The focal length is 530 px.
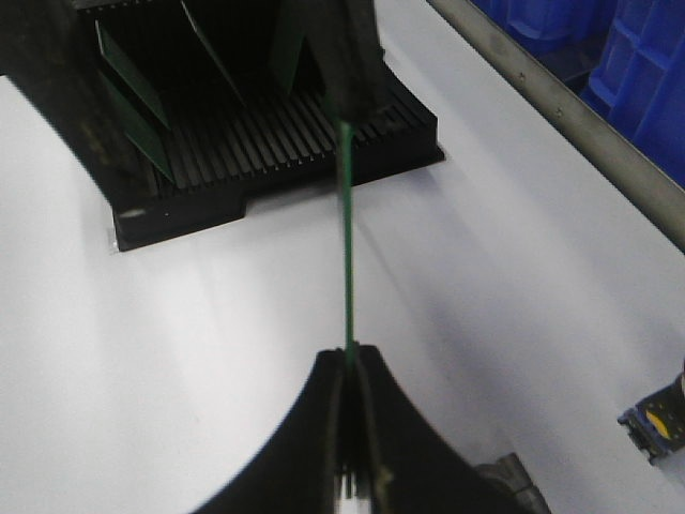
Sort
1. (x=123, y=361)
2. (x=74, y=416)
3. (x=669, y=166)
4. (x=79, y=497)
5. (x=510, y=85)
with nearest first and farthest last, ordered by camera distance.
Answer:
(x=79, y=497) < (x=74, y=416) < (x=123, y=361) < (x=669, y=166) < (x=510, y=85)

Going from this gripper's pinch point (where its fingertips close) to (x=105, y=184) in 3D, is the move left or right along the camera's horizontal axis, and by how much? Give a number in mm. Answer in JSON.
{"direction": "left", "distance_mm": 49}

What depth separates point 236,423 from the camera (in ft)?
1.010

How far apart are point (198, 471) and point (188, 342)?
80 mm

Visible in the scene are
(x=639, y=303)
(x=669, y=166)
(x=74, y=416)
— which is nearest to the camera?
(x=74, y=416)

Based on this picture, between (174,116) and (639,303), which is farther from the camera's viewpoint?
(174,116)

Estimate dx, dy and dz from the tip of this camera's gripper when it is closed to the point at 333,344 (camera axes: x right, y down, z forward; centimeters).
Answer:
(-0.7, 3.2, 22.4)

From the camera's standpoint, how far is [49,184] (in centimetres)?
42.2

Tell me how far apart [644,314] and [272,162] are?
0.916 ft

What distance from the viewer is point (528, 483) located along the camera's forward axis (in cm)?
28.0

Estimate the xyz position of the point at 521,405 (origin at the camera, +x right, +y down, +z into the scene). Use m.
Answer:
(0.109, 0.096, 0.318)

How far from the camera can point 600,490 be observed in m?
0.289

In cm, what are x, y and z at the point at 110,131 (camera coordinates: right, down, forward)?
(-4.4, -2.2, 10.3)

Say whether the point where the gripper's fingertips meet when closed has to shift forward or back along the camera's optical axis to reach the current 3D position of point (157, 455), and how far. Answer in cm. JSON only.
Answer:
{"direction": "forward", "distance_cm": 18.0}

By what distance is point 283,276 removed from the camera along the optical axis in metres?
0.372

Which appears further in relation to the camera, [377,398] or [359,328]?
[359,328]

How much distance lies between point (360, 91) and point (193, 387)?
253 millimetres

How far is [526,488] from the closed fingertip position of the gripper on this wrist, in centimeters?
21.0

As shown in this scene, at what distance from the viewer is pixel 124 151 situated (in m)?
0.105

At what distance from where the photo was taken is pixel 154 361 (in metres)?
0.331

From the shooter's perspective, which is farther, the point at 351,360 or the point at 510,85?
the point at 510,85

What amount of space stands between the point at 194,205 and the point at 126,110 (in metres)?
0.079

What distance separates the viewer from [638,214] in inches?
16.27

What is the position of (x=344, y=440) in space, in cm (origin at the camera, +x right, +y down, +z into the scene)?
(0.1, 3.4, 9.3)

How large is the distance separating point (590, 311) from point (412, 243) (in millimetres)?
128

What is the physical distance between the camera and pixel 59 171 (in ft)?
1.414

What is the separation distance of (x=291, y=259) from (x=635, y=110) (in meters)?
0.284
